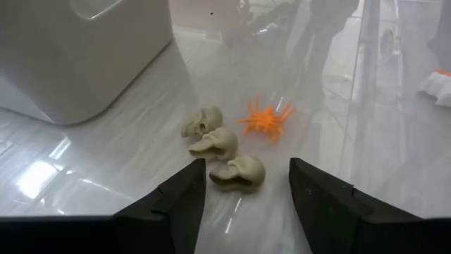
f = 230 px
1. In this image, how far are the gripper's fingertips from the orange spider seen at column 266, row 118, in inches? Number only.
1.4
